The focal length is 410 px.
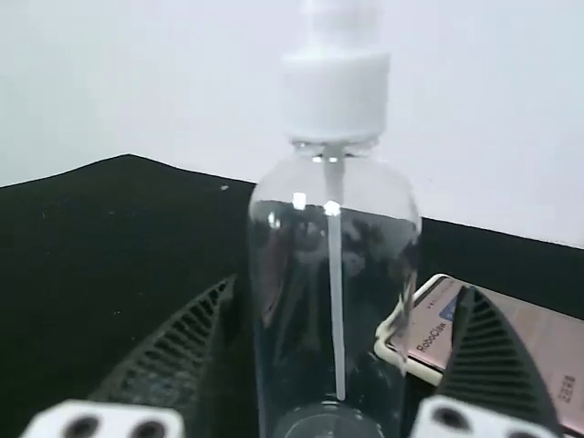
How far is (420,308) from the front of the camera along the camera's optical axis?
0.620 ft

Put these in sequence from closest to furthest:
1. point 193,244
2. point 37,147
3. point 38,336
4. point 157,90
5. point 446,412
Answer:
1. point 446,412
2. point 38,336
3. point 193,244
4. point 157,90
5. point 37,147

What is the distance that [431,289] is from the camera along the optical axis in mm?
203

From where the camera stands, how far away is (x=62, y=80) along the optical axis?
52.5 cm

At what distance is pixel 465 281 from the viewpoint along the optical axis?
23.1 cm

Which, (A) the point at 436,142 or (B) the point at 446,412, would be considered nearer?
(B) the point at 446,412

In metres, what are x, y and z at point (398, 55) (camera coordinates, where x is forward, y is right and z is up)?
(0.316, 0.085, 0.121)

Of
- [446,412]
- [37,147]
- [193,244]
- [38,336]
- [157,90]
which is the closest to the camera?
[446,412]

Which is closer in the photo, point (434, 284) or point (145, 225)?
point (434, 284)

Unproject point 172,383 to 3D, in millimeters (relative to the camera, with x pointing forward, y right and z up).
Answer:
(87, -24, -35)

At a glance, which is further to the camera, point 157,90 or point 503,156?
point 157,90

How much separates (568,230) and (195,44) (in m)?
0.351

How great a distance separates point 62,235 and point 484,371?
11.28 inches

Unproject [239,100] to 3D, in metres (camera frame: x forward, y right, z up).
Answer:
(0.395, -0.045, 0.109)

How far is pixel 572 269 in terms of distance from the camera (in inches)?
9.43

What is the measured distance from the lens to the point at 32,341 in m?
0.191

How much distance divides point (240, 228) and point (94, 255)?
0.097 metres

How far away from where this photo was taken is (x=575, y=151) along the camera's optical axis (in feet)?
0.888

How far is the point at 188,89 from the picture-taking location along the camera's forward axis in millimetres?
424

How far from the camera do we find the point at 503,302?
0.194 metres

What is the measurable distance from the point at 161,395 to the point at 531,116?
0.957 feet

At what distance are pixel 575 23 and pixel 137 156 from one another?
1.398 ft

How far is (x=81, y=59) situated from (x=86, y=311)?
0.393 meters
